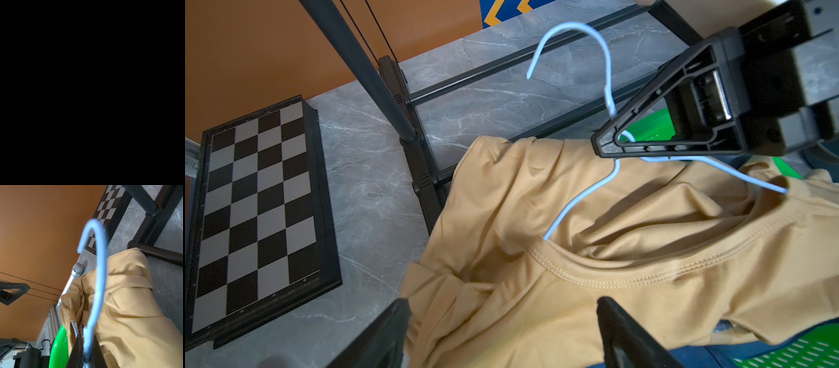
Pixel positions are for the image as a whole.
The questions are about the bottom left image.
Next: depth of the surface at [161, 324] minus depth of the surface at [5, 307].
approximately -0.485 m
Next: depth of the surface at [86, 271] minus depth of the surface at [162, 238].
approximately 0.230 m
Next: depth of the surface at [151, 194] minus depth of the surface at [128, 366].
approximately 0.200 m
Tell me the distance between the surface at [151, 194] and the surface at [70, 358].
approximately 0.403 m
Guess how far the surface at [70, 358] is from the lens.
approximately 0.069 m
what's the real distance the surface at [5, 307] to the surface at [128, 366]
approximately 0.688 m
